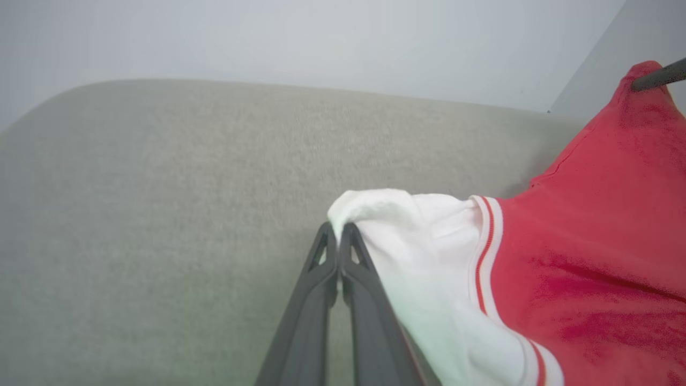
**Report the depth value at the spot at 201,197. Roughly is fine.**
19 cm

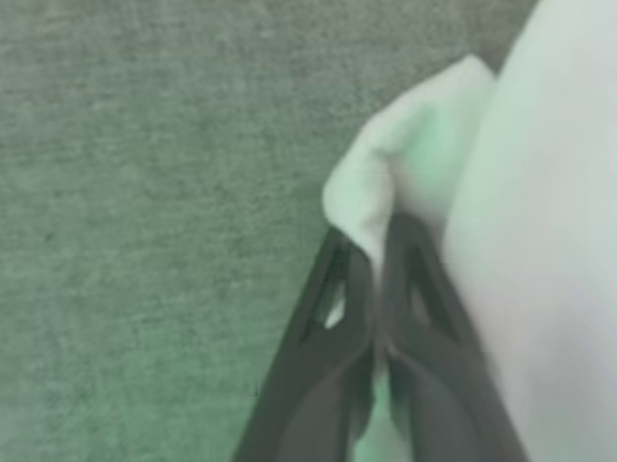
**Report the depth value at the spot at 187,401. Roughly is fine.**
11 cm

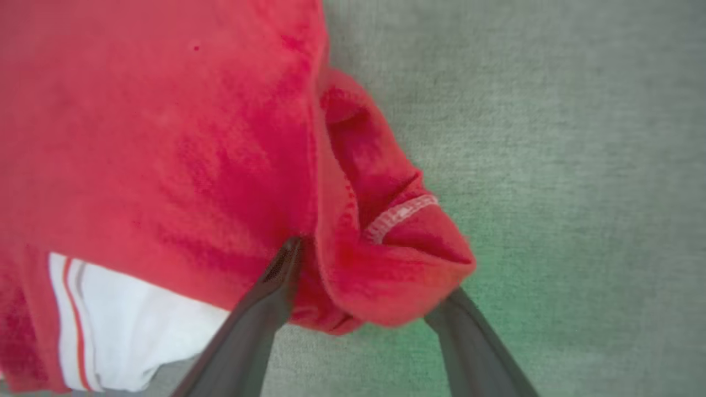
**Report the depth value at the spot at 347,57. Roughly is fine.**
10 cm

